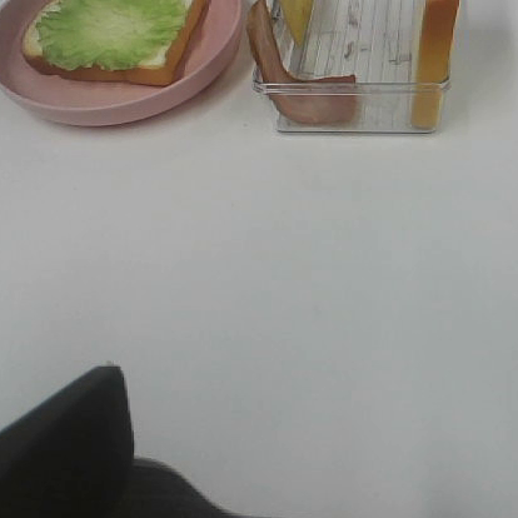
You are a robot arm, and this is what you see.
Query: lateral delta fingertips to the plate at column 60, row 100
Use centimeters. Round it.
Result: left: 21 cm
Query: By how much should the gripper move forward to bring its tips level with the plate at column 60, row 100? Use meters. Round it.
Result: approximately 0.39 m
